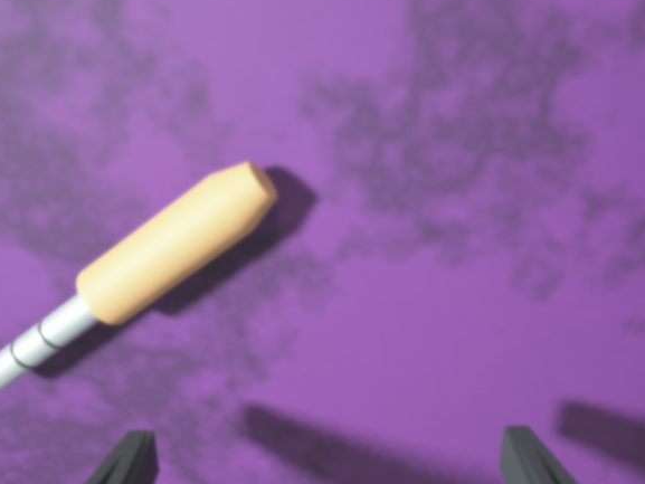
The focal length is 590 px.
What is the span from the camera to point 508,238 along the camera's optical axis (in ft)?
0.36

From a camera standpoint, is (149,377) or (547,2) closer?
(547,2)

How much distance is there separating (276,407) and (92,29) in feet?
0.27

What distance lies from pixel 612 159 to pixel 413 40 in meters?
0.04

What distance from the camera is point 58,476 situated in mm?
134

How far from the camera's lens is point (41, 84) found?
0.10m

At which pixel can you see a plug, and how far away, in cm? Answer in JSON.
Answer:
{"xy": [144, 266], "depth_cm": 10.0}

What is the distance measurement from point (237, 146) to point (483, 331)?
2.38 inches

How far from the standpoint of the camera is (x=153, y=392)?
0.12 m

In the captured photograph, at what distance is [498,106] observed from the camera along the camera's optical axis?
101 millimetres

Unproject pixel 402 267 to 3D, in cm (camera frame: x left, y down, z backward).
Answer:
(-1.6, 0.5, -11.3)

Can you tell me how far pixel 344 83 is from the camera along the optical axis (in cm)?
10.0

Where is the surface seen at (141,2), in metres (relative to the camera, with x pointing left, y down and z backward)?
(0.029, -0.039, -0.095)

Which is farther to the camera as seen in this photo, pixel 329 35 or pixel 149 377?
pixel 149 377

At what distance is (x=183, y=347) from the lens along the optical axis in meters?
0.12

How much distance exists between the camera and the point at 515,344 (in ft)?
0.39

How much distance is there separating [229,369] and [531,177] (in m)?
0.07
